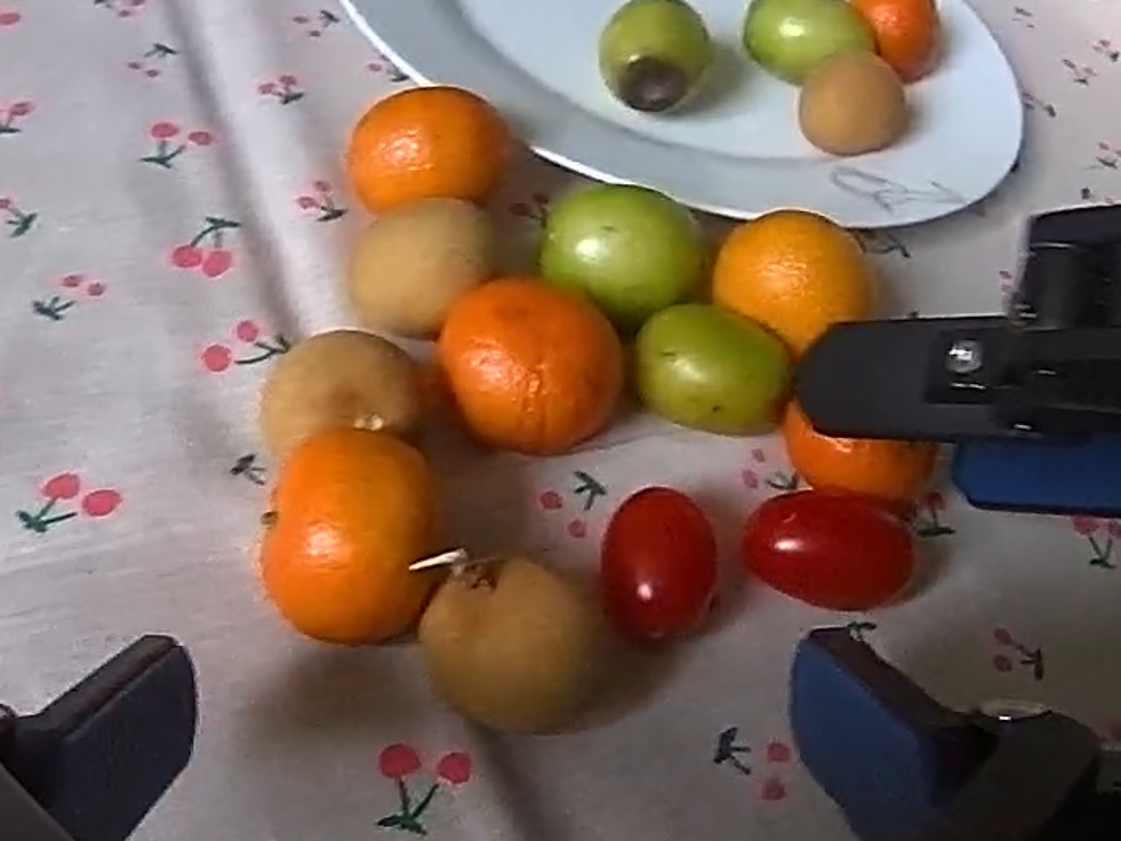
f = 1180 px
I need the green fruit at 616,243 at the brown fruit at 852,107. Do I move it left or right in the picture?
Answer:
right
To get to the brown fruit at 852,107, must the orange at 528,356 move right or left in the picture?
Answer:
right
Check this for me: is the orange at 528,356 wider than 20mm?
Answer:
Yes
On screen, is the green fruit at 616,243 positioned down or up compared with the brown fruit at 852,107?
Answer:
down
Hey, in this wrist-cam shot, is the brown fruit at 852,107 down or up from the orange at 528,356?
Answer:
up
